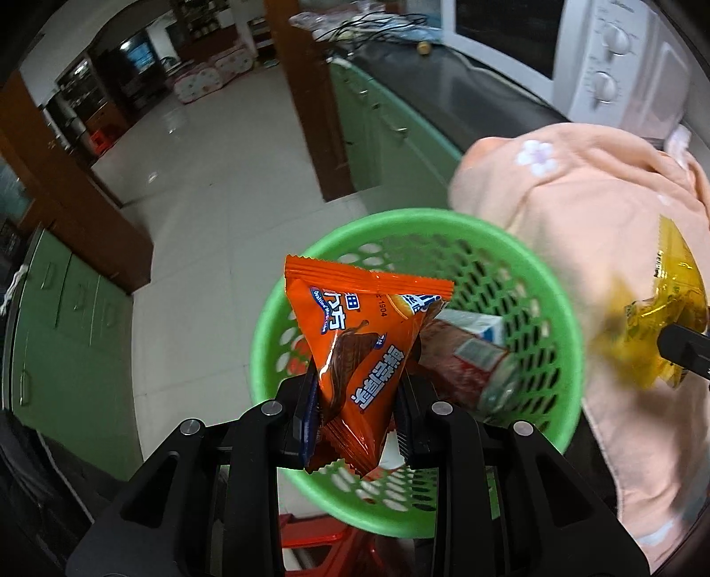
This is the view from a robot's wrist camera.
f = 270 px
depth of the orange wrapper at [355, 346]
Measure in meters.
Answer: 0.095 m
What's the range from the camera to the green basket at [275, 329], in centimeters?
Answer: 20.9 cm
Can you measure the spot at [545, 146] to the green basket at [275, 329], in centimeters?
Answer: 29.4 cm
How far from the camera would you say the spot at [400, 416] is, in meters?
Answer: 0.083 m
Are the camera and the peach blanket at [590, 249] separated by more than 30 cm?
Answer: no
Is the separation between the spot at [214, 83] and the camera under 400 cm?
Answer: yes
